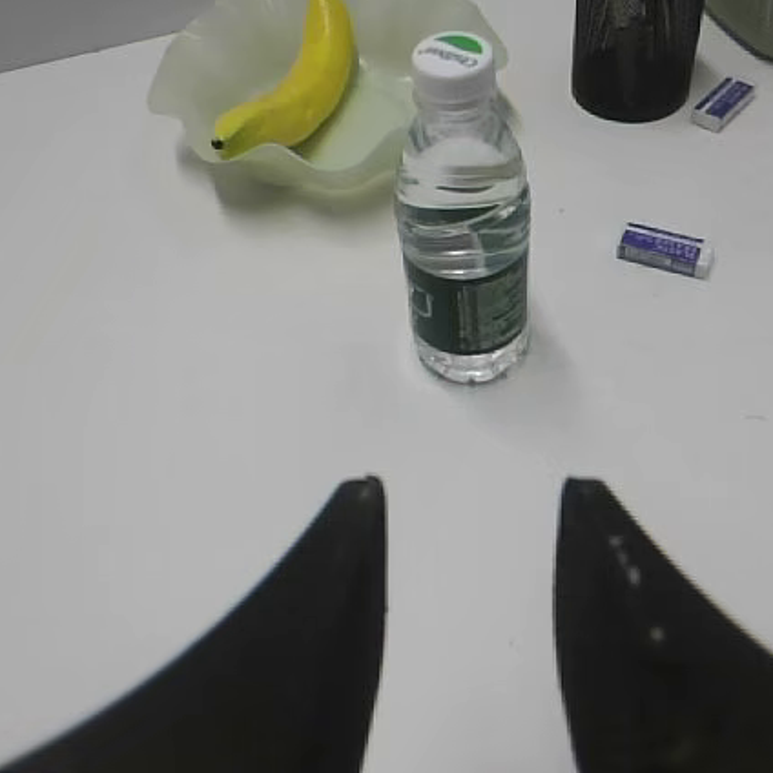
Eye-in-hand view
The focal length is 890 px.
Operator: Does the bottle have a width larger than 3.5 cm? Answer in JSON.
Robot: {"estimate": true}
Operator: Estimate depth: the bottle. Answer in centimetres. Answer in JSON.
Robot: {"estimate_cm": 36.5}
